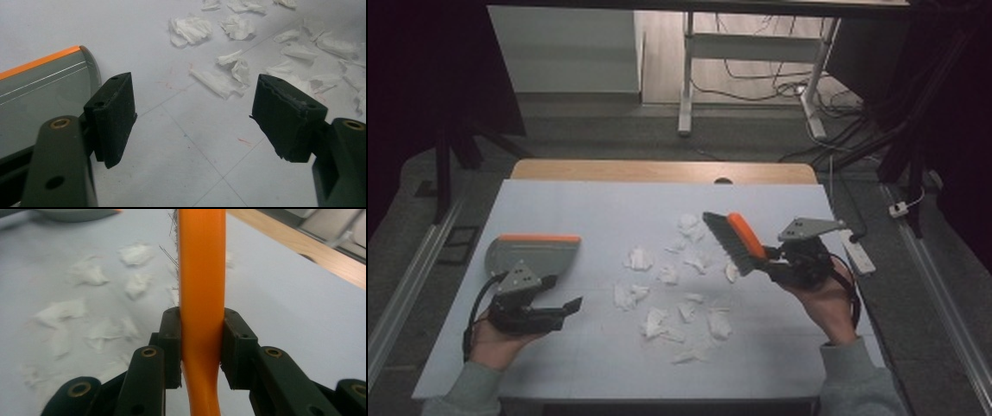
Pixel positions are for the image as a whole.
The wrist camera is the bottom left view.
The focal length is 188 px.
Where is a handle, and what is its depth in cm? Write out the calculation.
Pixel: (201, 274)
Edge pixels: (180, 312), (223, 312)
Span in pixels = 223 − 180 = 43 px
Real span ≈ 2.1 cm
Depth = focal length × real span / span in pixels = 188 × 2.1 / 43 = 9.2 cm
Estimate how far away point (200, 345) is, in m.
0.091
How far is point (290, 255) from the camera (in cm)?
33.5
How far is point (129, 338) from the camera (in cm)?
23.8
